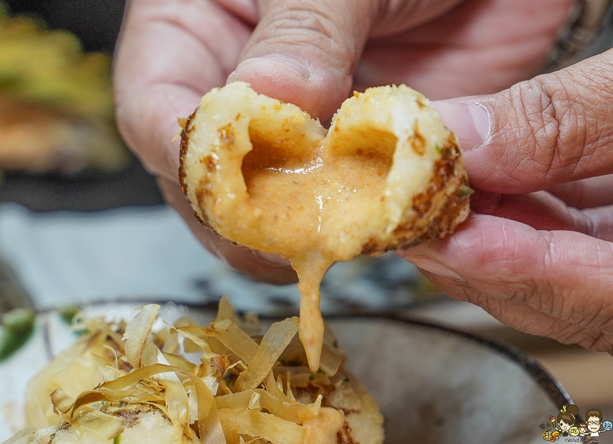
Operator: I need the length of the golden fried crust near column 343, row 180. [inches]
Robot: 2.1 inches
